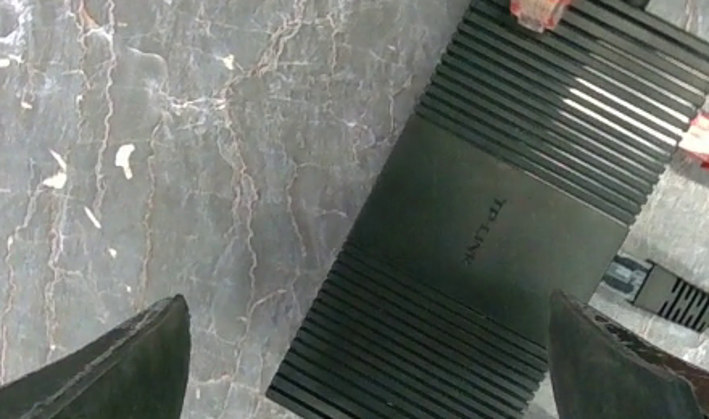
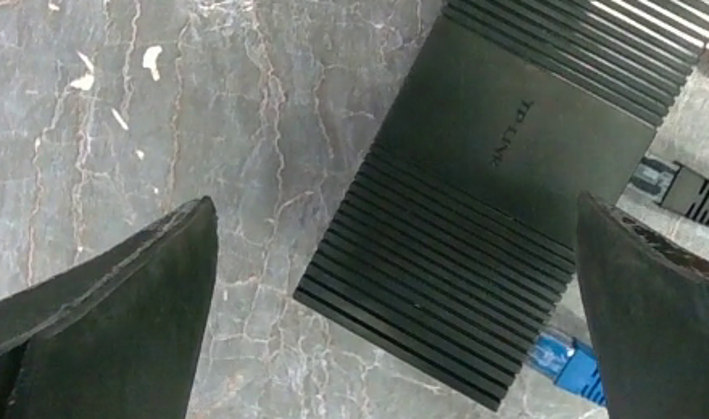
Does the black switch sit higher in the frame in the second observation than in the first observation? Yes
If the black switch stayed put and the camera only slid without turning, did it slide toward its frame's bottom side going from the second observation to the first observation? No
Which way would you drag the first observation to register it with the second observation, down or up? Up
